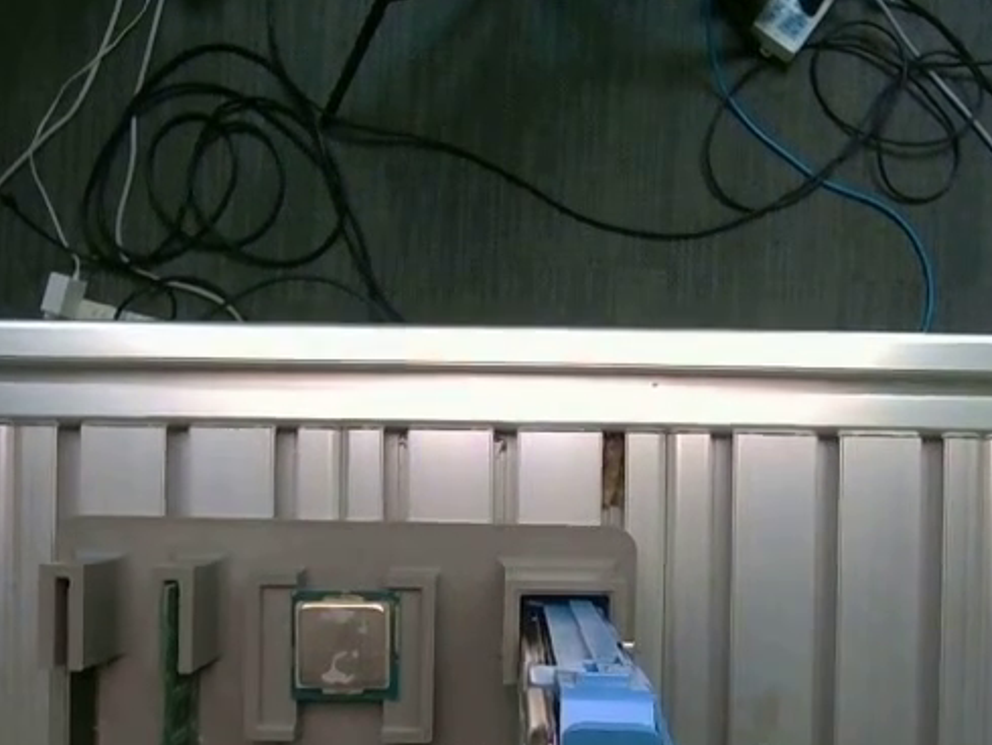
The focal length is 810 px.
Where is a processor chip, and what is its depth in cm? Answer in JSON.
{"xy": [343, 630], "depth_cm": 27.1}
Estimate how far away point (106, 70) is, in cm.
111.9
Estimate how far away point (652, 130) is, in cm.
112.4
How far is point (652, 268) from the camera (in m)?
1.125
